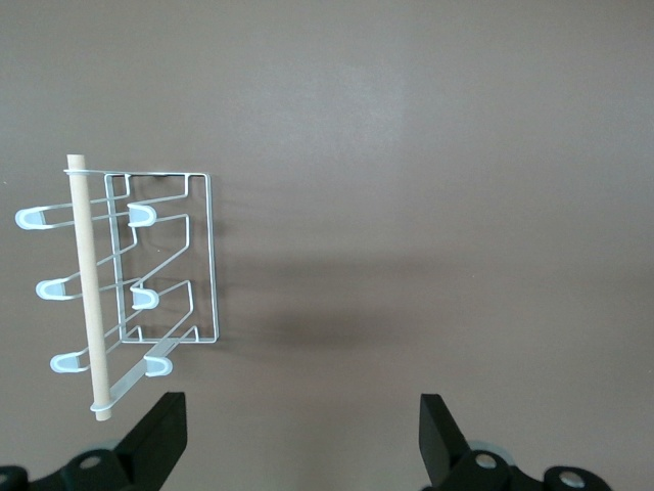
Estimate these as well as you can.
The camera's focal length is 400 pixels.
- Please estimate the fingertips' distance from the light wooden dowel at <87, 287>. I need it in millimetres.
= 285
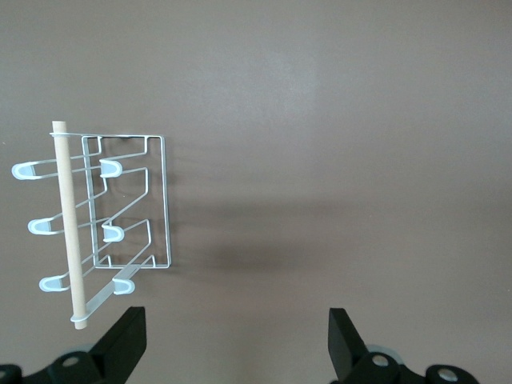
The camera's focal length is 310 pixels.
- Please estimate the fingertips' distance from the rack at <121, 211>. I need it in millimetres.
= 393
